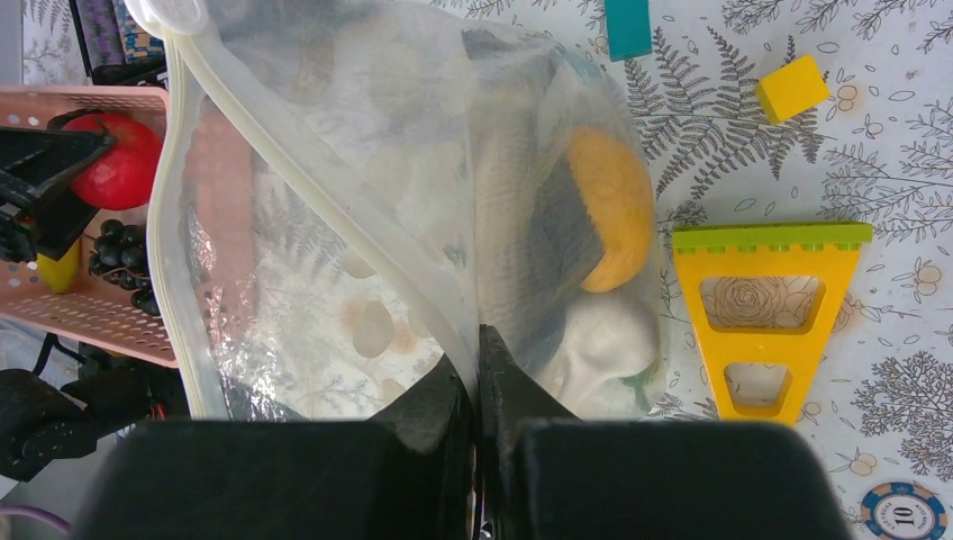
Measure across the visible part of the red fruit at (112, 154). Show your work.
Actual size: about 8.0 cm
Opposite edges: (112, 114), (112, 209)
Size in the image = 209 - 114 = 95 px
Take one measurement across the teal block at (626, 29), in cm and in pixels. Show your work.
Actual size: about 2.5 cm
Opposite edges: (607, 31), (649, 27)
Size in the image = sqrt((649 - 607)^2 + (31 - 27)^2) = 42 px
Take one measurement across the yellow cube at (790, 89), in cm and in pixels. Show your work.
Actual size: about 2.4 cm
Opposite edges: (781, 70), (802, 110)
Size in the image = sqrt((802 - 781)^2 + (110 - 70)^2) = 45 px
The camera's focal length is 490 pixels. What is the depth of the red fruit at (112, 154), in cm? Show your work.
Distance = focal length * actual size / size in the image = 490 * 8.0 / 95 = 41.3 cm
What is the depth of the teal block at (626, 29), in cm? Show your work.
Distance = focal length * actual size / size in the image = 490 * 2.5 / 42 = 29.2 cm
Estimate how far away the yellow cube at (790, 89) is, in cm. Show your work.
Distance = focal length * actual size / size in the image = 490 * 2.4 / 45 = 26.1 cm
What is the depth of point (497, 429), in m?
0.08
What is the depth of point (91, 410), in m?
0.45
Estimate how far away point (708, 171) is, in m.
0.30
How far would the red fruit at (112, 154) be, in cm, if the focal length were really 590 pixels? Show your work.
Distance = focal length * actual size / size in the image = 590 * 8.0 / 95 = 49.7 cm
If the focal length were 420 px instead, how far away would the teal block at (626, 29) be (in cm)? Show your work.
Distance = focal length * actual size / size in the image = 420 * 2.5 / 42 = 25.0 cm
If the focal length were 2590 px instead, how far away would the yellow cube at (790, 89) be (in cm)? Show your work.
Distance = focal length * actual size / size in the image = 2590 * 2.4 / 45 = 138.1 cm
